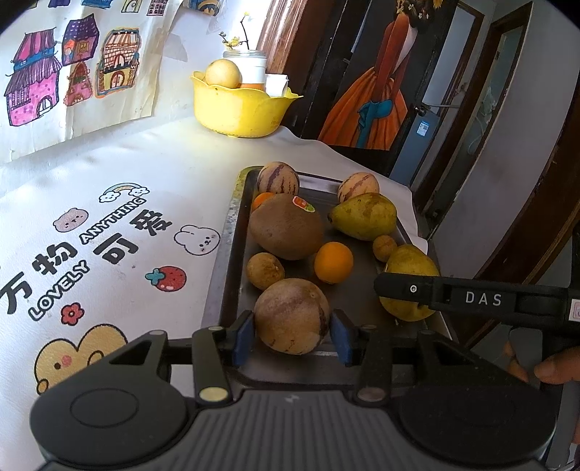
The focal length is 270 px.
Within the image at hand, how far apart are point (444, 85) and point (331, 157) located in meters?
2.085

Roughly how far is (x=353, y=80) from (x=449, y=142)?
5.361 ft

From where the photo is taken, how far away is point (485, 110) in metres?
1.551

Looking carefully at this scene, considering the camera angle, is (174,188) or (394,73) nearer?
(174,188)

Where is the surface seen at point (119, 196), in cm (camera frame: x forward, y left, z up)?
(23.6, 18.1, 5.8)

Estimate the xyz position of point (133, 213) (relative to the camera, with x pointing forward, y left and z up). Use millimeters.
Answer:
(224, 151, 37)

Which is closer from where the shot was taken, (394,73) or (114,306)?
(114,306)

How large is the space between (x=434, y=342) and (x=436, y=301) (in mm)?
56

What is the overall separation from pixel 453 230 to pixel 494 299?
1.487 m

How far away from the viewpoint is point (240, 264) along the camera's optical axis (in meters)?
0.213

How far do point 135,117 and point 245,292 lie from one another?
363 mm

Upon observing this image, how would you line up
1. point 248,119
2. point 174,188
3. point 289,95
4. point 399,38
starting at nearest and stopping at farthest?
1. point 174,188
2. point 248,119
3. point 289,95
4. point 399,38

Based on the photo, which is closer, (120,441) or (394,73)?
(120,441)

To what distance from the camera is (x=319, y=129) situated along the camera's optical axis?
0.828m

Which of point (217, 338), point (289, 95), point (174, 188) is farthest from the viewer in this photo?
point (289, 95)

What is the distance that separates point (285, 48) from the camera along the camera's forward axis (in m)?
0.453

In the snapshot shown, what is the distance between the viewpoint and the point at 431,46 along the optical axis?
856 millimetres

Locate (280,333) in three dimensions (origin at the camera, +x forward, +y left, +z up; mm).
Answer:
(135, 6, -42)

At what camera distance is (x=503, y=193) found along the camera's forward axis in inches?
35.85

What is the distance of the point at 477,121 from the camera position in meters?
1.634

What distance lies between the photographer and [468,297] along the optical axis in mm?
117

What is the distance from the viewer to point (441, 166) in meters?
1.999

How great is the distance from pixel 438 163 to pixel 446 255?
43.83 inches
